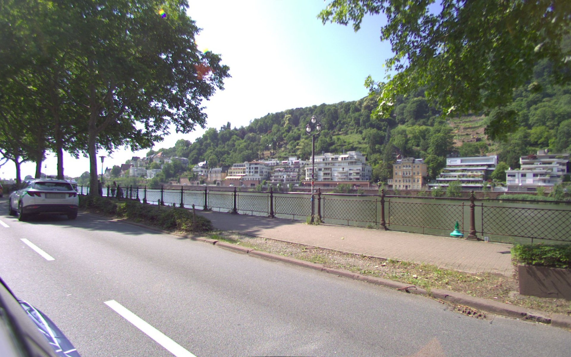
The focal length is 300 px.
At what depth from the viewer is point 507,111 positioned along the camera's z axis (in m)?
7.38

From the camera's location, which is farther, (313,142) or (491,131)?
(313,142)

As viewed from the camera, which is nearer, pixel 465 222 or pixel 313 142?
pixel 465 222

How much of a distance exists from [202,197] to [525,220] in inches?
546

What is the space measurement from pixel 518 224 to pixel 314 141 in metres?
6.38

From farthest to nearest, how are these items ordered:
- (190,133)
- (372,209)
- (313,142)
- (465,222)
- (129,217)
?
(190,133), (129,217), (313,142), (372,209), (465,222)

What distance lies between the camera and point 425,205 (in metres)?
8.73

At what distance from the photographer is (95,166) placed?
2257cm

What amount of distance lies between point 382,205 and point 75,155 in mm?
59633

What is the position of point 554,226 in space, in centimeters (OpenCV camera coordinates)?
(637, 110, 691)

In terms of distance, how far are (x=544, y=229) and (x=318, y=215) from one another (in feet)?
20.9

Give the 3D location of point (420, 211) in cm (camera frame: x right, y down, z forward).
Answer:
(420, 98, 889)

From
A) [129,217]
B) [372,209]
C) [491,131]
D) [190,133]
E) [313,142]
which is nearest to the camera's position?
[491,131]

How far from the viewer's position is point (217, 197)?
15597 millimetres

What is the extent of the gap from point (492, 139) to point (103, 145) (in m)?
42.1

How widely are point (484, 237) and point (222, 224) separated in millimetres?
8373

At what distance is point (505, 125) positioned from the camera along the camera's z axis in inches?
276

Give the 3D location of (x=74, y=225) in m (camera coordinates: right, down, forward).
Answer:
(-7.53, 1.71, 10.83)

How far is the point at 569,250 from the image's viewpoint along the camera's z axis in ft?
22.1

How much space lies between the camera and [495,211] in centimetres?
767

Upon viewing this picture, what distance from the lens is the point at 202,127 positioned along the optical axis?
2527cm

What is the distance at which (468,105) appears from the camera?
7032 millimetres

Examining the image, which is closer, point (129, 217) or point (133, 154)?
point (129, 217)
